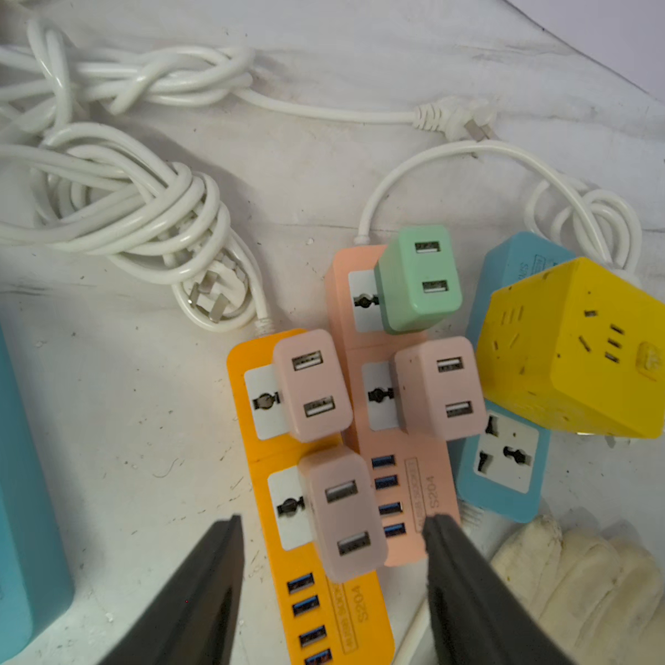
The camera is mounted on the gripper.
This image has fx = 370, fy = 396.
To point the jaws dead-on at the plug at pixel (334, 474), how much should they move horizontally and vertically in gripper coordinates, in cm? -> 0.1 cm to the right, 2.7 cm down
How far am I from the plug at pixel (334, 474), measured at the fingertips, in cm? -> 5.2 cm
